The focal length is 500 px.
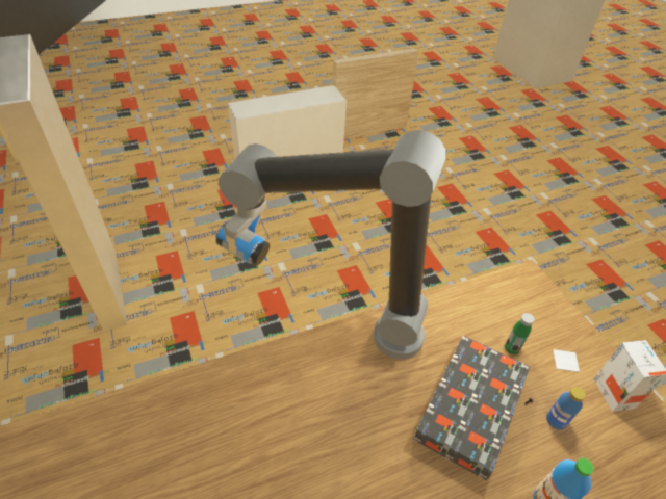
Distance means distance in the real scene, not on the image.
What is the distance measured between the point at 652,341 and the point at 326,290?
1.43 metres

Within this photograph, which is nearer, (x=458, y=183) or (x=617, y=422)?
(x=617, y=422)

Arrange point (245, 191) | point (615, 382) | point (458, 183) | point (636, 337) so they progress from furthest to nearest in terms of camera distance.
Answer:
point (458, 183), point (636, 337), point (615, 382), point (245, 191)

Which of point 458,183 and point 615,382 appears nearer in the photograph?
point 615,382

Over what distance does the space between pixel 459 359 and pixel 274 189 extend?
632 millimetres

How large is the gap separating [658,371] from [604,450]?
8.80 inches

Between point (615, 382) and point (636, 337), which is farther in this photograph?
point (636, 337)

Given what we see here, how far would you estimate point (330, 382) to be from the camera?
127.4 centimetres

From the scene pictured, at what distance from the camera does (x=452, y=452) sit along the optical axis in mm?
1120

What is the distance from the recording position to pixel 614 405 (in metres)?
1.24

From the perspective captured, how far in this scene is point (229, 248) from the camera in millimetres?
1296

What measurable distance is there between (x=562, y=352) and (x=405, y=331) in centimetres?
46.1

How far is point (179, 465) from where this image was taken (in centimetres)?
111.7

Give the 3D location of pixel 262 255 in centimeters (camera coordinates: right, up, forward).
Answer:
(-18.6, -1.5, 132.7)

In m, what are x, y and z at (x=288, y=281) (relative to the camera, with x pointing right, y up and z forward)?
(-0.204, -0.147, 2.319)

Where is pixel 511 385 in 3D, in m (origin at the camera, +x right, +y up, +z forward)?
(0.436, -0.332, 1.227)

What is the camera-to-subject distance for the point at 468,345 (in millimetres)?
1302

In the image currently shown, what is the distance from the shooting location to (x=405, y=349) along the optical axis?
51.53 inches

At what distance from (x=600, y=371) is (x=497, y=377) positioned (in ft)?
0.91

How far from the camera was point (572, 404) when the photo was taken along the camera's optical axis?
113.6 centimetres

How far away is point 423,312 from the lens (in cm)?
128.2

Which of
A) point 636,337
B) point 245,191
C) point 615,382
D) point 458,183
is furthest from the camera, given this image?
point 458,183

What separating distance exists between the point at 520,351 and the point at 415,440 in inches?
15.90
